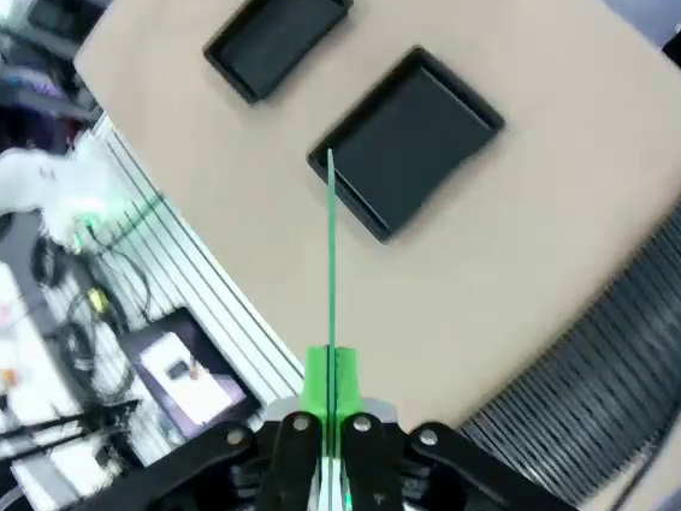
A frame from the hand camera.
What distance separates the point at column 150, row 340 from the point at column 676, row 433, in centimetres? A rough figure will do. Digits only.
79
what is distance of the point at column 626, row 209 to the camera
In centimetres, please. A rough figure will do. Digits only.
40
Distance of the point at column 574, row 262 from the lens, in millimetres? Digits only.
418
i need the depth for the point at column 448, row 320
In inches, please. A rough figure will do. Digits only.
18
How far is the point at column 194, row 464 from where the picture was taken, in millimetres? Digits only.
91
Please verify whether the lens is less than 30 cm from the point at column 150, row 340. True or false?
False.
